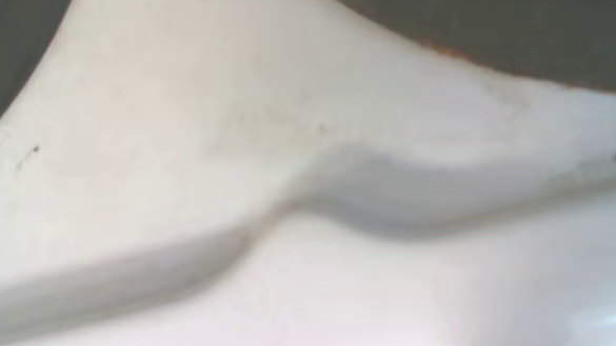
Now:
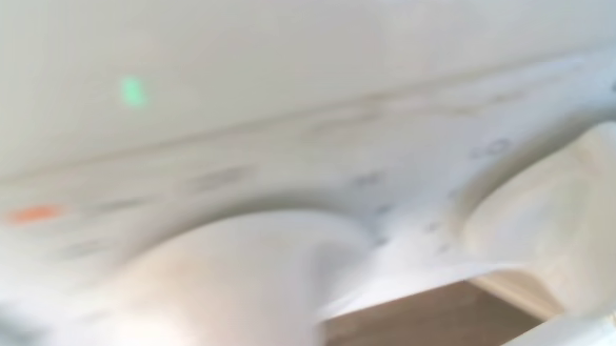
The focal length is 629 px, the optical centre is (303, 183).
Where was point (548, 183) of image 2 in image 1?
out of view
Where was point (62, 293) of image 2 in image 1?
out of view
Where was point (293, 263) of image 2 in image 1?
out of view
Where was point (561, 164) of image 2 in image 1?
out of view
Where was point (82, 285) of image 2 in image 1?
out of view
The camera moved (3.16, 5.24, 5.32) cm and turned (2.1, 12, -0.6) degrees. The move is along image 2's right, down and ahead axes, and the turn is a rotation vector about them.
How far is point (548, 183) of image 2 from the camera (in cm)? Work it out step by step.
In image 1: out of view, so can't triangulate
Depth: about 10.4 cm
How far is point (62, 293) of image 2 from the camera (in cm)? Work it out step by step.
In image 1: out of view, so can't triangulate
Depth: about 9.7 cm
